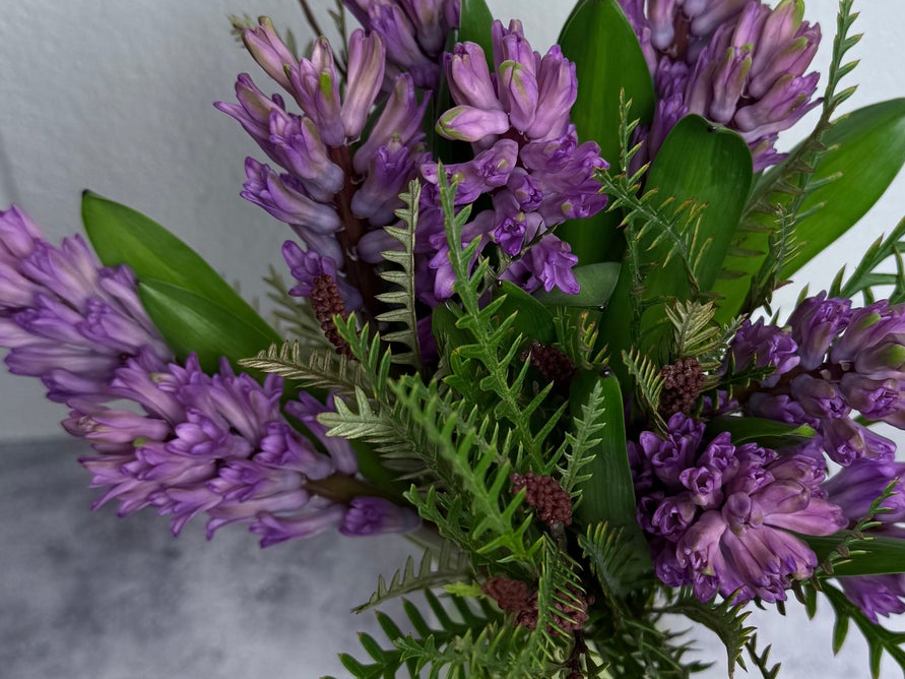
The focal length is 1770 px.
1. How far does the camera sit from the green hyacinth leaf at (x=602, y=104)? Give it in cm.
~48.8 centimeters
